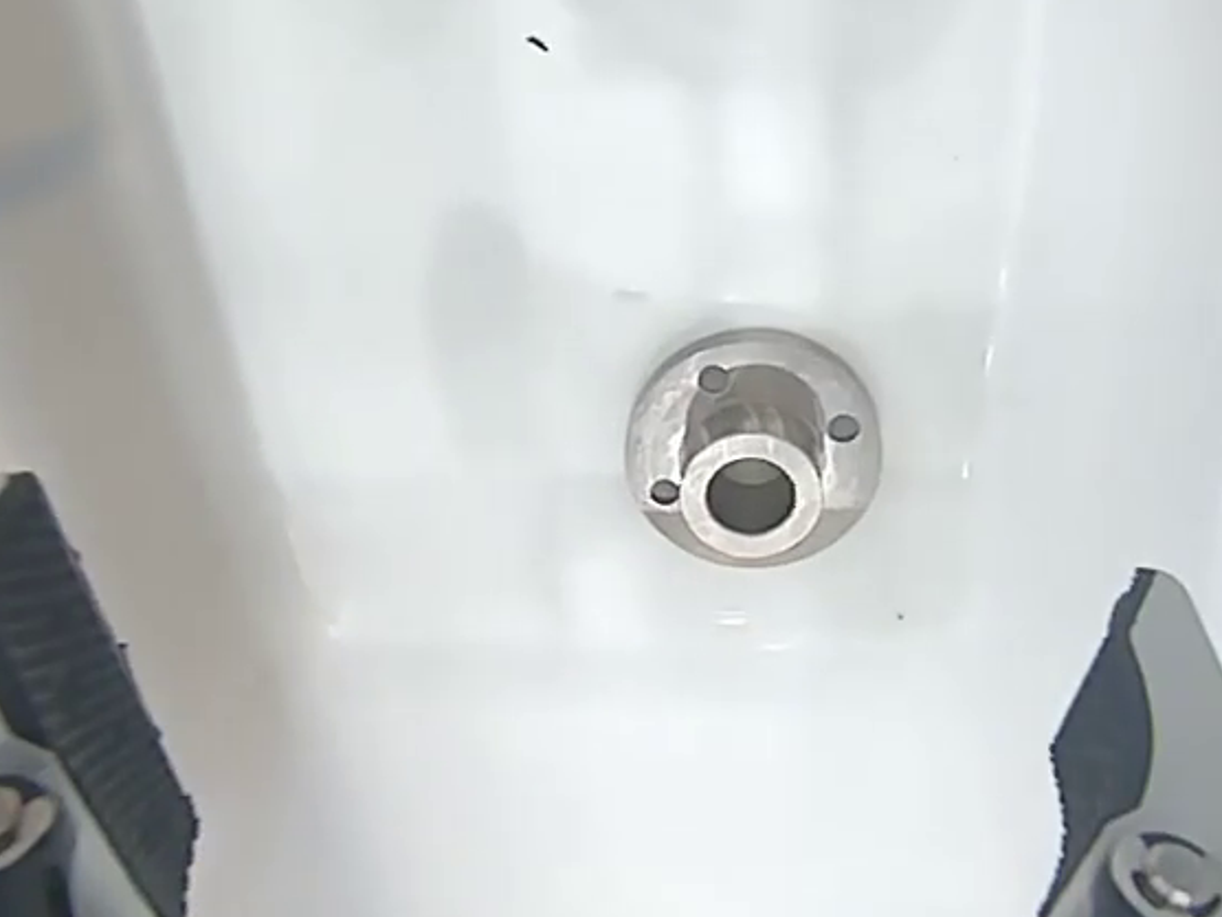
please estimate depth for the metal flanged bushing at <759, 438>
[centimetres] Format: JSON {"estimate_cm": 21.2}
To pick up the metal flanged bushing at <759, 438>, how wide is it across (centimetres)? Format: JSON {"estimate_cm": 5.5}
